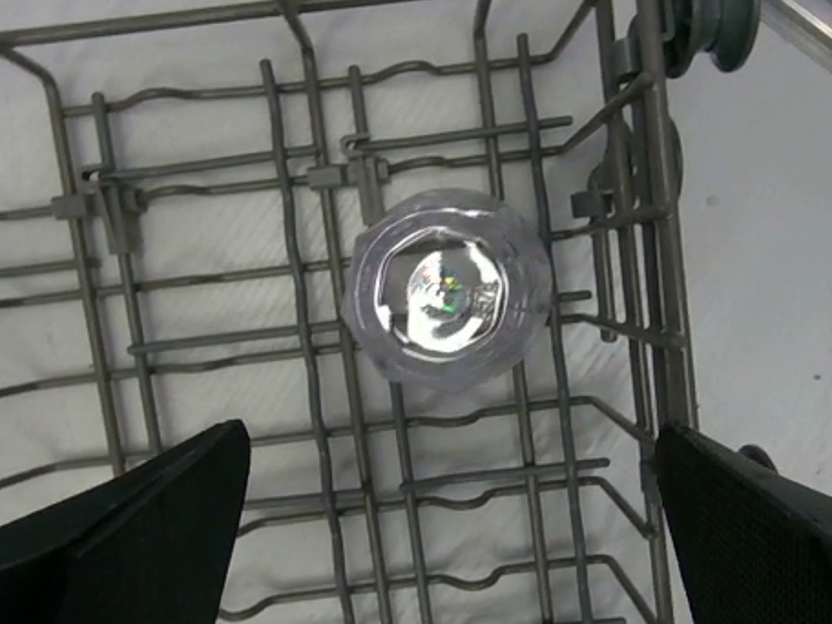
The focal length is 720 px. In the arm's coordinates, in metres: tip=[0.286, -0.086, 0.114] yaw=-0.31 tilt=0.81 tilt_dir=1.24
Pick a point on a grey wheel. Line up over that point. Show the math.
Grey wheel: pixel (705, 0)
Where the gripper would land: (447, 406)
Gap right in the image ≈ 0.056 m
Gap up in the image ≈ 0.091 m
Image right, in the arm's axes = (cos(yaw), sin(yaw)) = (cos(-0.31), sin(-0.31)) = (0.952, -0.305)
Image up, in the arm's axes = (-sin(yaw), cos(yaw)) = (0.305, 0.952)
Move = gap right · image right + gap up · image up = 0.056 · (0.952, -0.305) + 0.091 · (0.305, 0.952) = (0.081, 0.070) m
Target = tip + move = (0.286, -0.086) + (0.081, 0.070) = (0.367, -0.016) m
Length of the move = √(0.081² + 0.070²) = 0.107 m
Already lined up (within 0.02 m)? 0.107 ≥ 0.02, so no
